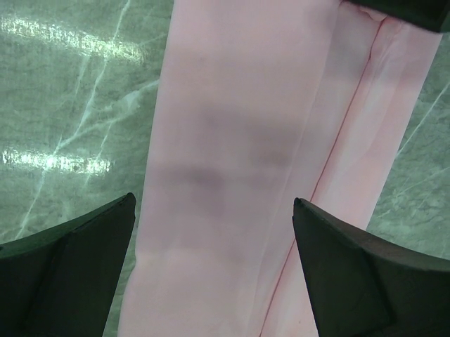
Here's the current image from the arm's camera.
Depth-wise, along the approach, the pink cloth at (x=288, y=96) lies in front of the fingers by 13 cm.
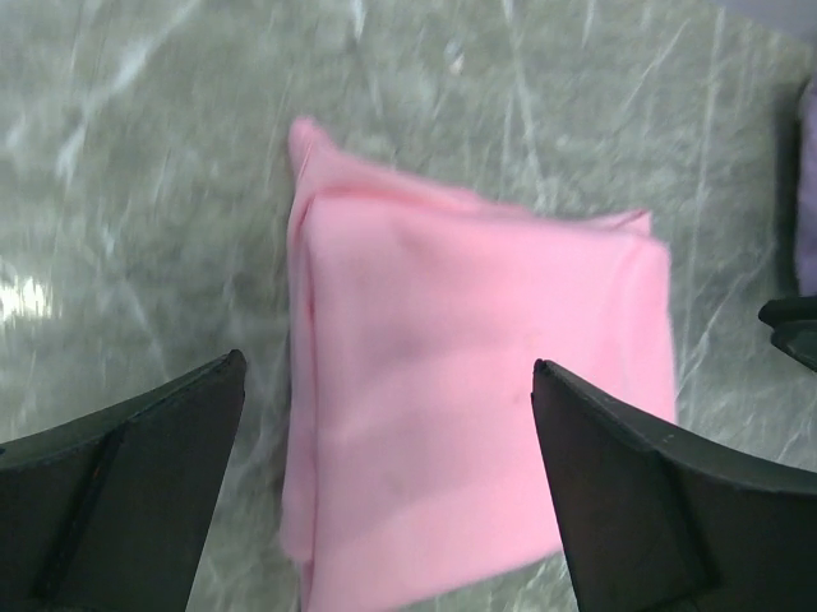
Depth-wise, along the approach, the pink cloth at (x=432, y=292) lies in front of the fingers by 7 cm.
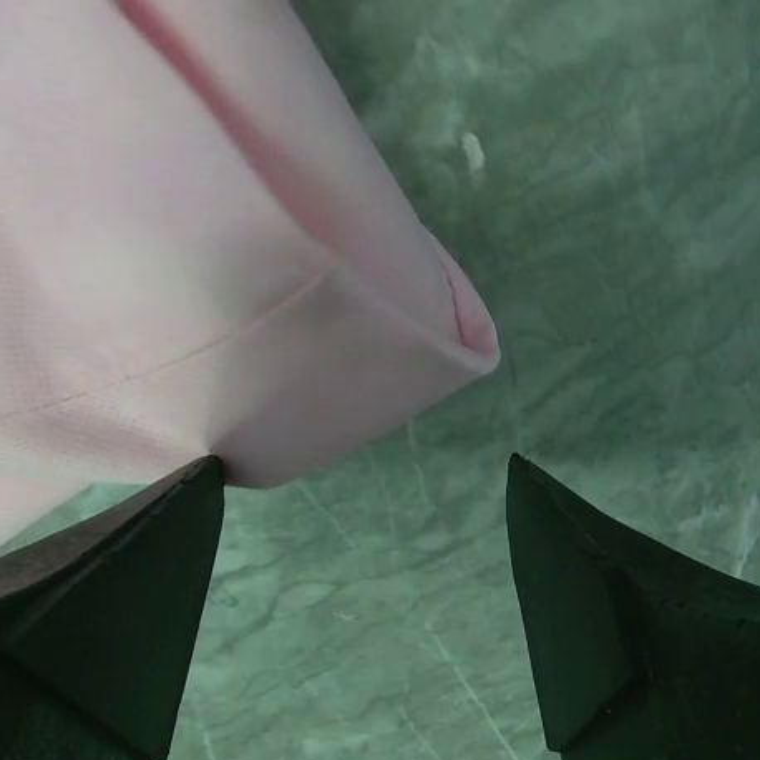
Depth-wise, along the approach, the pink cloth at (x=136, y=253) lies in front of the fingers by 3 cm.
